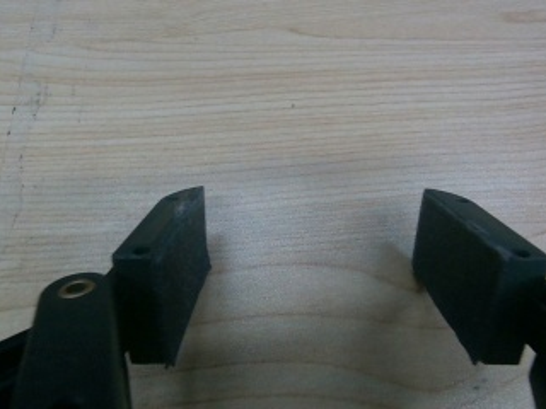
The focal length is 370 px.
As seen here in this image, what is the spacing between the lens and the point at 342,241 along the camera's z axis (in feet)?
0.355

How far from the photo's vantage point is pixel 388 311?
0.099m

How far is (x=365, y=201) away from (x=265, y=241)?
0.033 m

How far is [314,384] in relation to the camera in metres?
0.092

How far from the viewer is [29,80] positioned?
137mm

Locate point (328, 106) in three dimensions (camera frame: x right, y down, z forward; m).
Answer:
(0.020, -0.035, 0.130)

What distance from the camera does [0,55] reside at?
5.65 inches

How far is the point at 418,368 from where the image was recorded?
3.65 inches

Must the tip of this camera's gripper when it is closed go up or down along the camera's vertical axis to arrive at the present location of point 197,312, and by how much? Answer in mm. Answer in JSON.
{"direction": "down", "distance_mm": 22}

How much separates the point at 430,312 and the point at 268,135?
0.241 feet

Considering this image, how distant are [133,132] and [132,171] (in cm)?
1.6

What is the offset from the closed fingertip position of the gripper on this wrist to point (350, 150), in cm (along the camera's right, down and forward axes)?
(1.4, -2.5, 0.9)

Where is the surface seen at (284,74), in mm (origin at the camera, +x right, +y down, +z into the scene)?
(4, -48, 137)

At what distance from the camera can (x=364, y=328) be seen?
0.097 meters

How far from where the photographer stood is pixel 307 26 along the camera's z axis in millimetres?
149

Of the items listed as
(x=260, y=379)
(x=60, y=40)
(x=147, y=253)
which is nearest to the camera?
(x=147, y=253)

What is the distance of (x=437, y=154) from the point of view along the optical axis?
121 millimetres

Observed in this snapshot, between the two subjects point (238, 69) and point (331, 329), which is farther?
point (238, 69)

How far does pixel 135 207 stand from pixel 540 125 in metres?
0.138

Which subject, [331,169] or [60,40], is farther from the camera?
[60,40]

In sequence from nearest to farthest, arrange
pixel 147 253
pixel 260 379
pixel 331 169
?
pixel 147 253 < pixel 260 379 < pixel 331 169

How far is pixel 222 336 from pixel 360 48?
116 mm

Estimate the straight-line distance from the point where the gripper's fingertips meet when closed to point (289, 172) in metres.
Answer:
0.019

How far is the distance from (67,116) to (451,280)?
0.130 m

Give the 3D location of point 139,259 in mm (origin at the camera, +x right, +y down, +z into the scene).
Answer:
(-24, 10, 66)

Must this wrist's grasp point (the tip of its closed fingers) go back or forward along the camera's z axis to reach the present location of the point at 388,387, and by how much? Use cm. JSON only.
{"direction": "back", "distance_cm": 2.2}

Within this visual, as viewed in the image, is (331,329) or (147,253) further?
(331,329)
